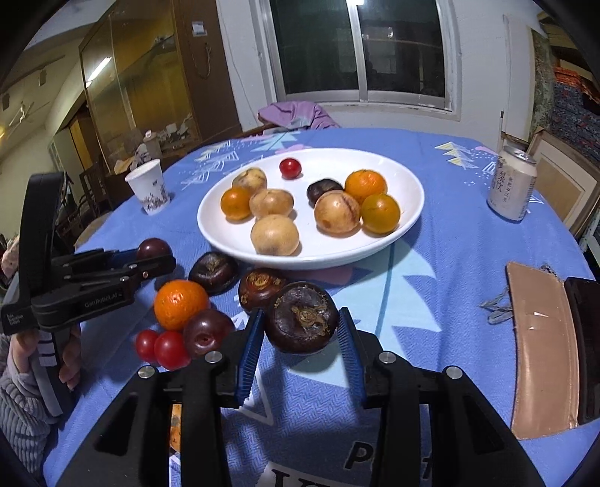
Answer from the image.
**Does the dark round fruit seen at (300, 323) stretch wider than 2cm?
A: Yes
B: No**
A: Yes

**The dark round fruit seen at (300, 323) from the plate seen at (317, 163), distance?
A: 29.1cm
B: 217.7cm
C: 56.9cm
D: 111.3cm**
A: 29.1cm

